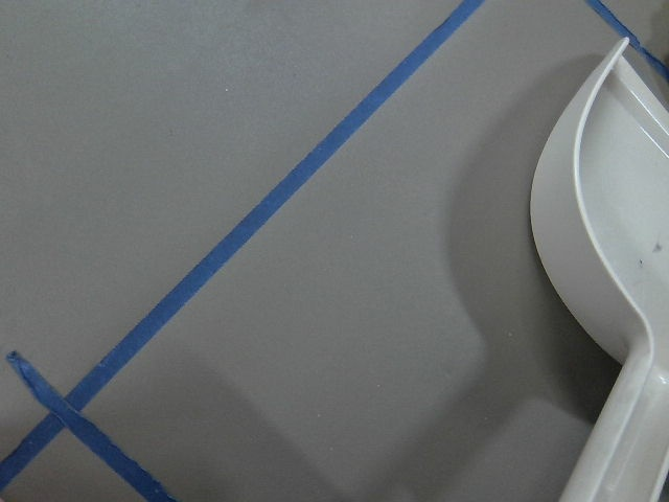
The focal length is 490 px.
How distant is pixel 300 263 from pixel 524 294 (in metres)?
0.14

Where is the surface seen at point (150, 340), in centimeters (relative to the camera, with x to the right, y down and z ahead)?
(-9.3, 4.4, 24.5)

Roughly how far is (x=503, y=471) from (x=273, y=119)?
237mm

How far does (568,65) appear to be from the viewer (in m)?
0.33

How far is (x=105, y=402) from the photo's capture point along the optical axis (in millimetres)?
236

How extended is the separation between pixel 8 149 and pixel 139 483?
0.18m

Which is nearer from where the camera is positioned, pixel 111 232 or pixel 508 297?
pixel 111 232

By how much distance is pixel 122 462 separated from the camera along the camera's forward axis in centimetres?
23.4

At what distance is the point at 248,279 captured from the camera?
259 mm

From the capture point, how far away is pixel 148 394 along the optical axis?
241mm

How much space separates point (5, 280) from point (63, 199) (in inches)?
1.89

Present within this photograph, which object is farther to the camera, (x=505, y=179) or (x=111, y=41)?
(x=505, y=179)

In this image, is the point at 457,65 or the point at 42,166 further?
the point at 457,65

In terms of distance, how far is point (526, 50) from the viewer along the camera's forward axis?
1.045 feet

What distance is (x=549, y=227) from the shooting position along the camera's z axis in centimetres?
28.3

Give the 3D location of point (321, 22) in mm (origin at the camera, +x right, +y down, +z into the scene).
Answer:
(-8, -140, 294)

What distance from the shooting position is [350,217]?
0.28 m

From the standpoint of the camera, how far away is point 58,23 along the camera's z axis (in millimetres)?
262

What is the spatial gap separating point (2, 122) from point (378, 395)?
9.52 inches

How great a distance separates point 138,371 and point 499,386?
0.20 meters

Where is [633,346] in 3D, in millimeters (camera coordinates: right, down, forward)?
(159, 49, 258)
